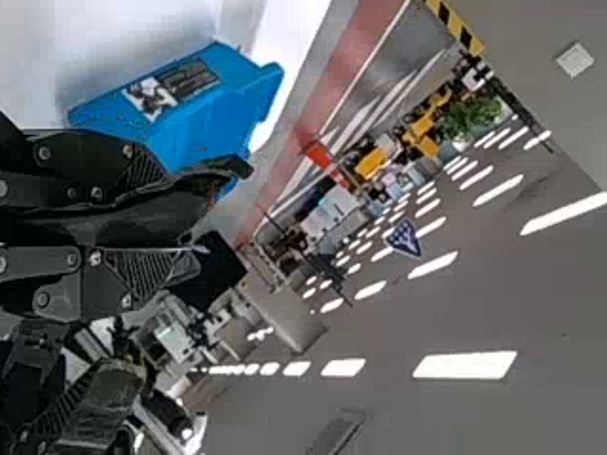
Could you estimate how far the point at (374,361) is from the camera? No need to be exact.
4.7 m.

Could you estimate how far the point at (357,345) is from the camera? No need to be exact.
5.5 m.

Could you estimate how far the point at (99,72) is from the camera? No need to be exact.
0.4 m.

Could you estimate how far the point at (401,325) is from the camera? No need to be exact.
5.1 m.

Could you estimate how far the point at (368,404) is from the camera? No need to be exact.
4.0 m.

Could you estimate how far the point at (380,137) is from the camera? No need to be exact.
8.5 m.

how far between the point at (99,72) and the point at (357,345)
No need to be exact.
I get 5.5 m.

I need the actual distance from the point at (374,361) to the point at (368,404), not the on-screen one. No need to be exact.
Roughly 0.8 m.

